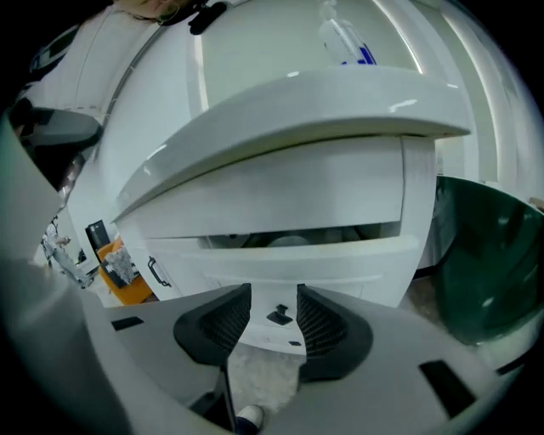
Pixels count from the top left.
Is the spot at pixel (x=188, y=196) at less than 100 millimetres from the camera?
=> no
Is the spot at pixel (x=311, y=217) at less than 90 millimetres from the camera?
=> no
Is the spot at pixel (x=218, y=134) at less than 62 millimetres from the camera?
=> no
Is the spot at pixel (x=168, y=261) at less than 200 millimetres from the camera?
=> no
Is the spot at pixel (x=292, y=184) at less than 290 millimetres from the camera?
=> yes
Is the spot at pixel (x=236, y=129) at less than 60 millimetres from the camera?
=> no
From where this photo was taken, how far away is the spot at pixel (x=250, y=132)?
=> roughly 86 millimetres
